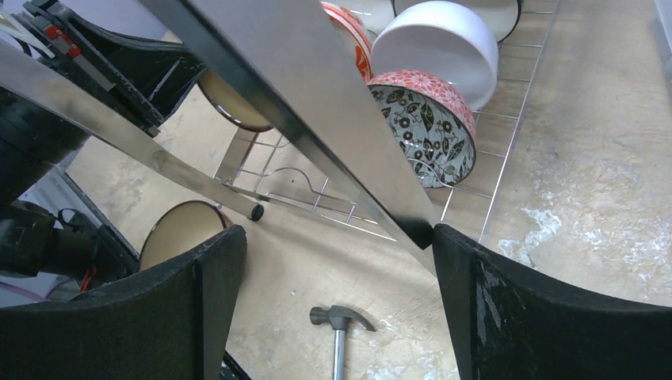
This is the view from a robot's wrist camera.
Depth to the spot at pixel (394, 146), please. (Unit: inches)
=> about 4.4 inches
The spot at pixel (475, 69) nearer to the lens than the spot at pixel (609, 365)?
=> nope
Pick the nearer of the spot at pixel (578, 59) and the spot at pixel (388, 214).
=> the spot at pixel (388, 214)
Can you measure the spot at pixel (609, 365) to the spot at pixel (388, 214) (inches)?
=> about 2.8 inches
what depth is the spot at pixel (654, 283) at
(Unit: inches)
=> about 10.1 inches
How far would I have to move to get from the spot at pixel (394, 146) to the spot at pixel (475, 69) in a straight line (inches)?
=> about 7.7 inches
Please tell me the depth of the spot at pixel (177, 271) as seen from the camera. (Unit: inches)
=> about 3.6 inches
